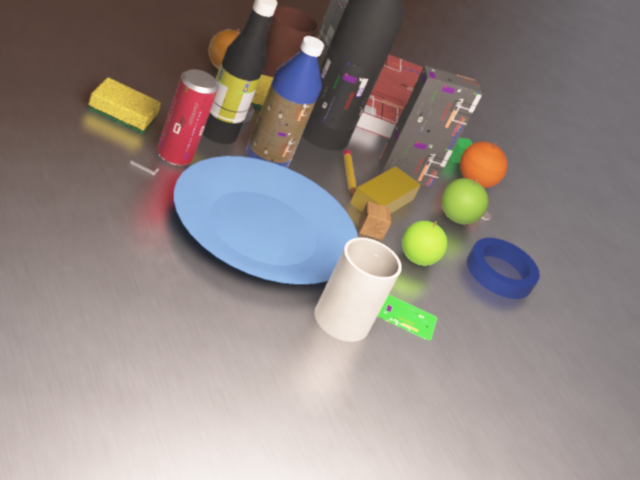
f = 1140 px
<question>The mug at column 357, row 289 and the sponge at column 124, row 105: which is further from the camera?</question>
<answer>the sponge</answer>
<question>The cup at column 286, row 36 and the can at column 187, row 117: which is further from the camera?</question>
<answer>the cup</answer>
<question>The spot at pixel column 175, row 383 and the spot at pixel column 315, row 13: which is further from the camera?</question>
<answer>the spot at pixel column 315, row 13</answer>
